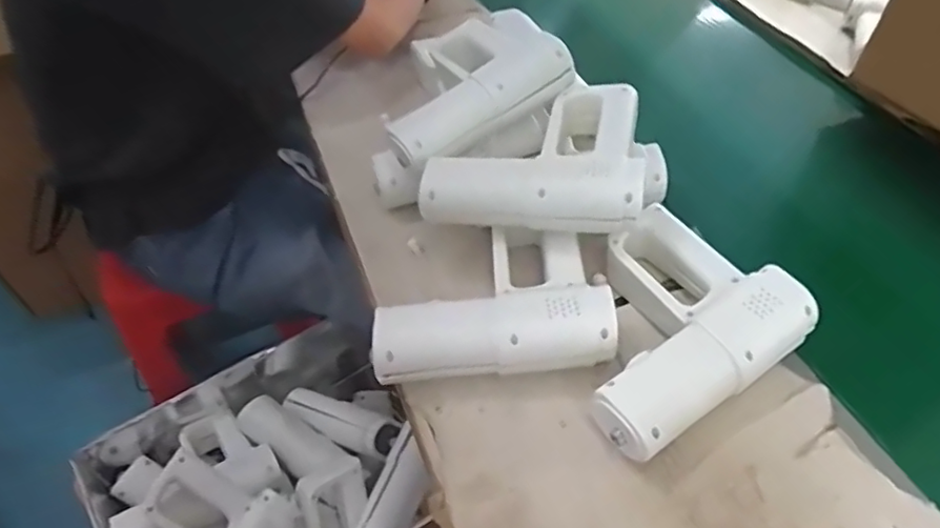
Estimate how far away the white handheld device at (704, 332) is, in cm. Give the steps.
Endpoints: (602, 433), (793, 277)
Real size ≈ 22.0 cm
Size in the image = √((793 - 602)² + (433 - 277)²) = 247 px
Focal length ≈ 620 px
Distance = focal length · real size / size in the image = 620 · 22.0 / 247 = 55.2 cm
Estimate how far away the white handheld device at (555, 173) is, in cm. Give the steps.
Endpoints: (424, 169), (646, 169)
Real size ≈ 22.7 cm
Size in the image = 646 - 424 = 222 px
Distance = focal length · real size / size in the image = 620 · 22.7 / 222 = 63.4 cm
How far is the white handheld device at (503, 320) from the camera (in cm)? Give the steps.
Endpoints: (375, 312), (612, 293)
Real size ≈ 22.5 cm
Size in the image = √((612 - 375)² + (312 - 293)²) = 238 px
Distance = focal length · real size / size in the image = 620 · 22.5 / 238 = 58.6 cm
